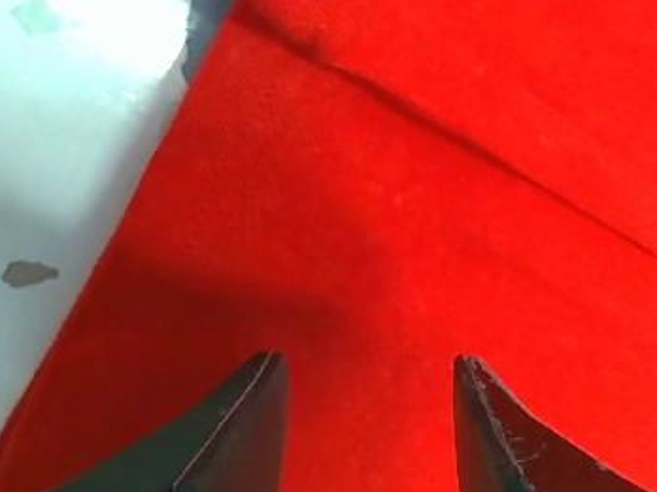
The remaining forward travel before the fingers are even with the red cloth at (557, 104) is 7 centimeters.
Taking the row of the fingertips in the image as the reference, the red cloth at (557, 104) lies above it.
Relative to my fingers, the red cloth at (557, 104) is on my right.
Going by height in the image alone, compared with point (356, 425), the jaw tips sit higher.
